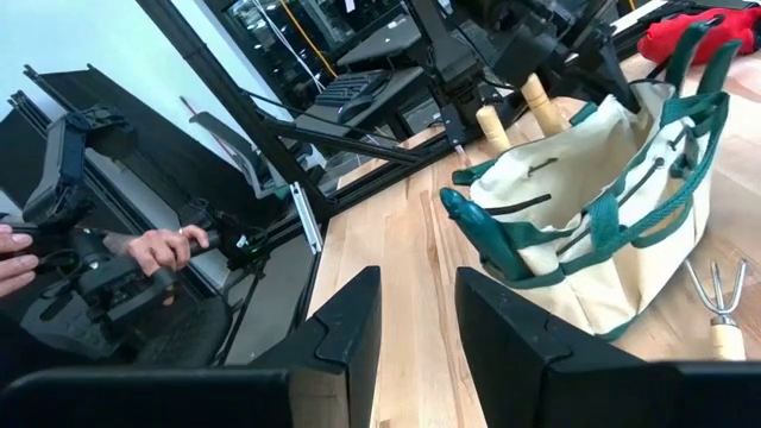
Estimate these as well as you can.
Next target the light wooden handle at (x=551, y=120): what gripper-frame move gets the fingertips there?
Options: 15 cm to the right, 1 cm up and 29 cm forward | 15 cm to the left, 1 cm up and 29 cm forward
15 cm to the right, 1 cm up and 29 cm forward
